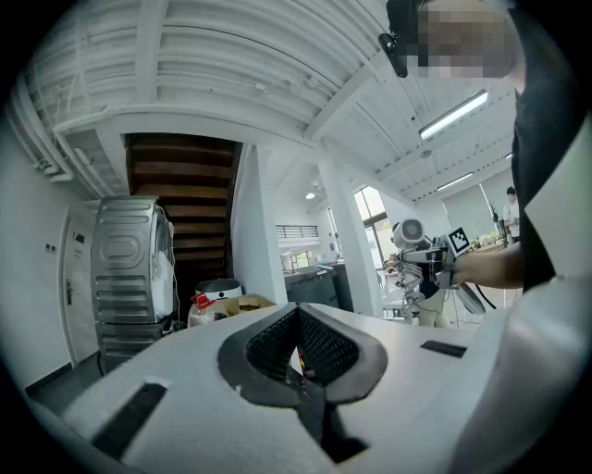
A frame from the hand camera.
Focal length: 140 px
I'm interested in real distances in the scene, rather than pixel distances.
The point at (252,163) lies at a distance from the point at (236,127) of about 17 inches.
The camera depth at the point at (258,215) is 48 inches.
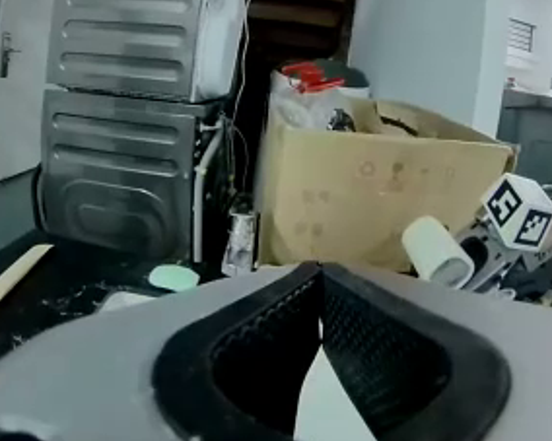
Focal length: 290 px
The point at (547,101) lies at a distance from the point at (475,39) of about 17 inches.
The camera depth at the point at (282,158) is 21 inches.
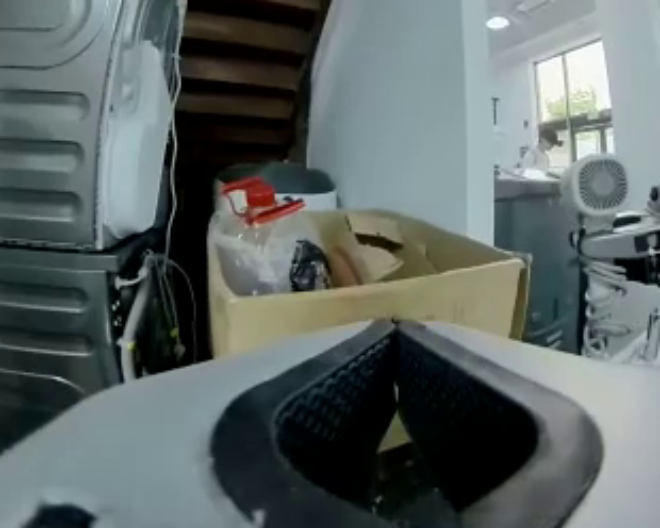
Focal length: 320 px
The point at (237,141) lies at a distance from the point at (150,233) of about 64 inches.
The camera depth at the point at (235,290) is 25 inches.
